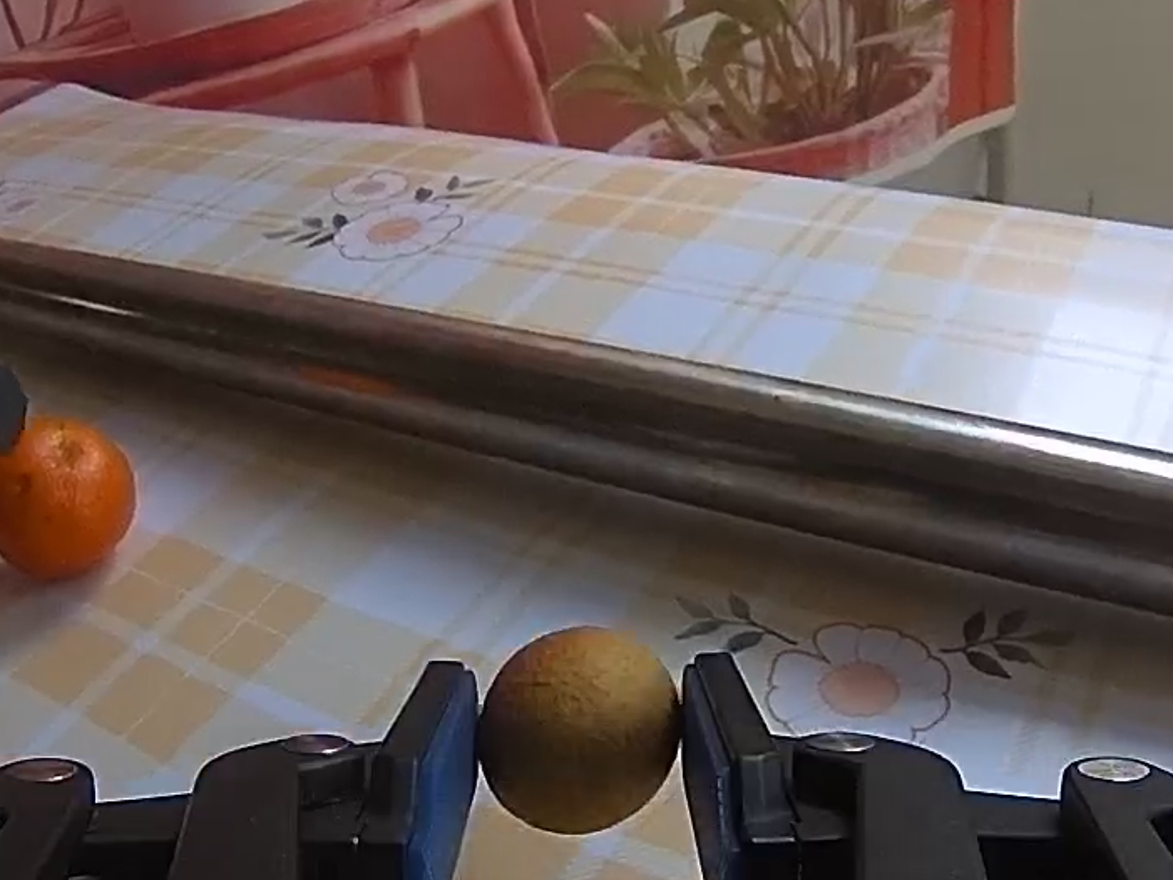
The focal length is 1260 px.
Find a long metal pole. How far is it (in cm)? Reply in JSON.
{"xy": [1058, 512], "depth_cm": 20.2}
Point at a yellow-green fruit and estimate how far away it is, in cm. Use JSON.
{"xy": [584, 708], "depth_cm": 12.3}
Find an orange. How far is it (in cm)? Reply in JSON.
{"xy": [54, 506], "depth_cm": 24.4}
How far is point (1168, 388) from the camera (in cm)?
26.2
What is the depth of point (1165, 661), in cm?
19.6
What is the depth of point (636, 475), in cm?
24.3
